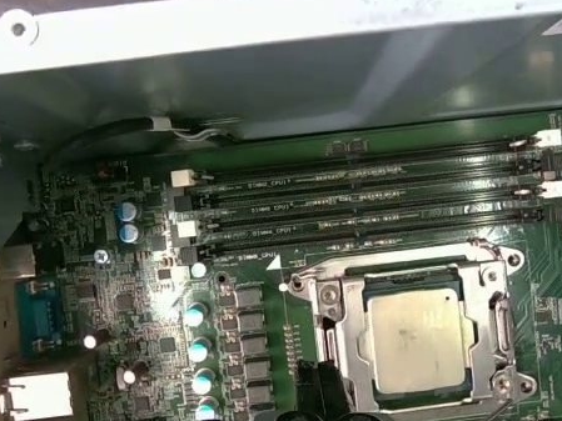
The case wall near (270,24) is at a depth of 0.065 m.
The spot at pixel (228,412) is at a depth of 0.217 m.
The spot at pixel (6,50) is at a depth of 0.066 m.
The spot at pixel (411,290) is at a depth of 0.208 m.
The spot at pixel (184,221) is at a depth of 0.206 m.
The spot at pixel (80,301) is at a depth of 0.218 m.
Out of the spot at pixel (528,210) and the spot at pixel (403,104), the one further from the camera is the spot at pixel (528,210).
